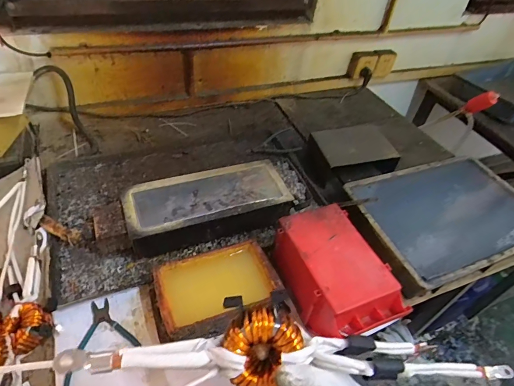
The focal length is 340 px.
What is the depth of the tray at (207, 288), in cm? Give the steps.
Edges: (158, 307), (277, 275)
Physical span ≈ 23.1 cm
Apparent span = sqrt((277 - 158)^2 + (307 - 275)^2) = 123 px
Distance = focal length * physical span / apparent span = 340 * 23.1 / 123 = 63.9 cm
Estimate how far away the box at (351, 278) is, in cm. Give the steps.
Edges: (306, 210), (365, 333)
Physical span ≈ 25.0 cm
Apparent span = sqrt((365 - 306)^2 + (333 - 210)^2) = 136 px
Distance = focal length * physical span / apparent span = 340 * 25.0 / 136 = 62.5 cm
